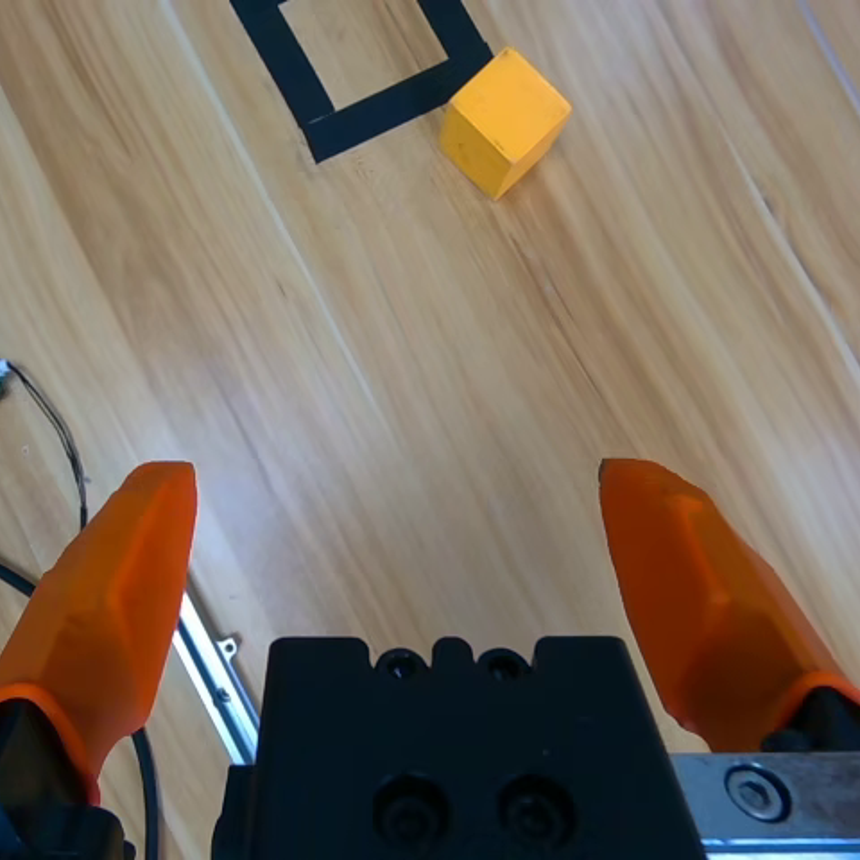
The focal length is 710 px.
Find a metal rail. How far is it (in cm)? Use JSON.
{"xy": [203, 645], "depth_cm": 32.1}
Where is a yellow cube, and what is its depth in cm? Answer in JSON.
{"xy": [506, 122], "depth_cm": 30.3}
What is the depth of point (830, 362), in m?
0.340
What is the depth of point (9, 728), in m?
0.078
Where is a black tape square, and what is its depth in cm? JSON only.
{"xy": [382, 104], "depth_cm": 34.2}
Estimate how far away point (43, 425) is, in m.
0.328
